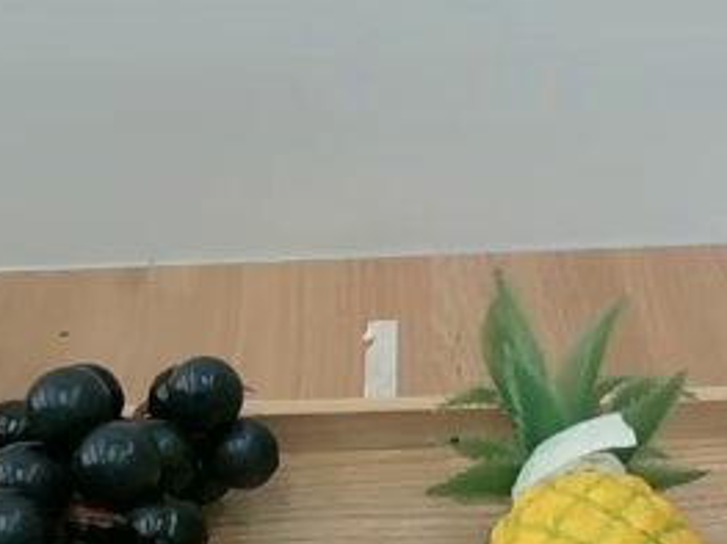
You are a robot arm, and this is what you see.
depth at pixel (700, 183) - 47 cm
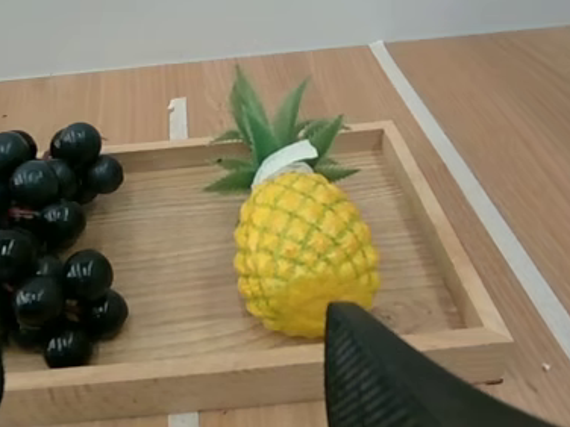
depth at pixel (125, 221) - 31 cm
